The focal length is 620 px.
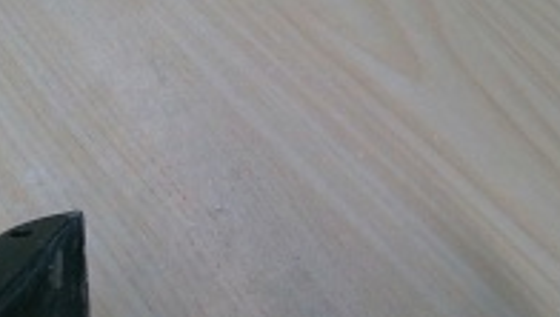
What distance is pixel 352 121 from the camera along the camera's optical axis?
15.9 cm

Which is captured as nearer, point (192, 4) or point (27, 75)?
point (27, 75)

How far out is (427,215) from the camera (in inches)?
5.88

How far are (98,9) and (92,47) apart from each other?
0.012 m

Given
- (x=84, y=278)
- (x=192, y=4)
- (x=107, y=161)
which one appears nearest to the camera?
(x=84, y=278)

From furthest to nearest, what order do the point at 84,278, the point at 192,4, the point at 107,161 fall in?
the point at 192,4, the point at 107,161, the point at 84,278

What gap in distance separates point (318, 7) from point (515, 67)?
0.192ft

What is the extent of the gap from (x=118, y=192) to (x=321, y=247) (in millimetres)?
47

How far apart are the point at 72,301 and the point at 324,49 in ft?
0.339

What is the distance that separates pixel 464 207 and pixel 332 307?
44mm

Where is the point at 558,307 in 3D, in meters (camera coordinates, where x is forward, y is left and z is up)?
(0.145, -0.065, -0.035)

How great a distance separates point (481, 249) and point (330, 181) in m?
0.040

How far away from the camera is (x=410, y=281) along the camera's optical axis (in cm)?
14.0

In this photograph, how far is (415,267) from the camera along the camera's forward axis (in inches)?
5.58

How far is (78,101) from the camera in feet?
0.476

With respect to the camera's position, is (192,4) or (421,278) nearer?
(421,278)

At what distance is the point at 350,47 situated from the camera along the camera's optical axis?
0.560 feet

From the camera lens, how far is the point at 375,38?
17.4 centimetres

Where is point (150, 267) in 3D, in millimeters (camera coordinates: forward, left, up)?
(129, 27, -23)

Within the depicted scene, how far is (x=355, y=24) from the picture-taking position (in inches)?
6.90

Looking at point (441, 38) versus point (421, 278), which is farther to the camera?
point (441, 38)

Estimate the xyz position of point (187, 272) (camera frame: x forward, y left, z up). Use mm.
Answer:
(130, 20, -24)

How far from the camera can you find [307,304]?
0.132 meters
